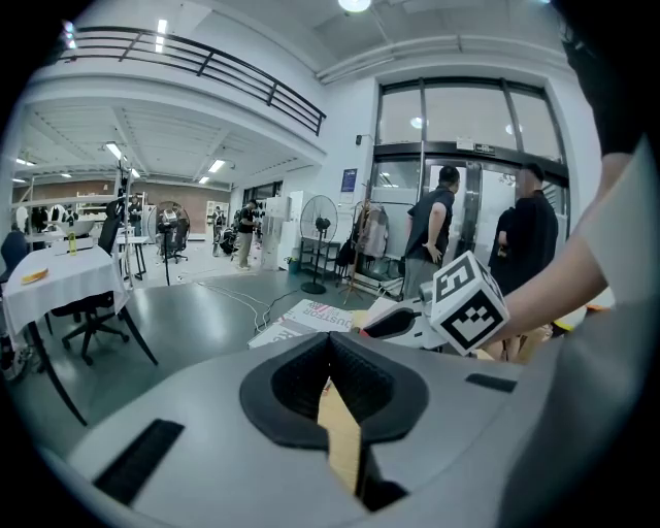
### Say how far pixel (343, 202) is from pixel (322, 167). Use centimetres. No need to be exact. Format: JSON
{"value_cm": 103}

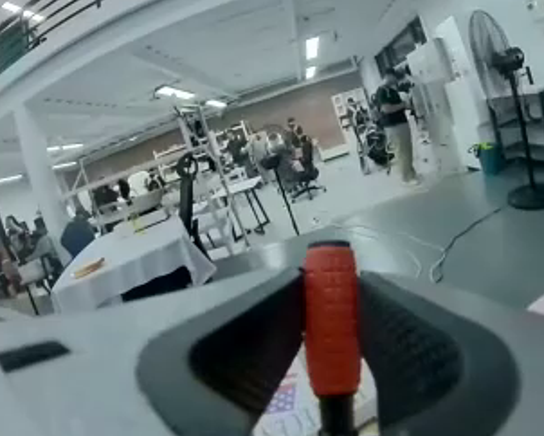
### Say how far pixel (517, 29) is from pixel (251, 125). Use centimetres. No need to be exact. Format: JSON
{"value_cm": 484}

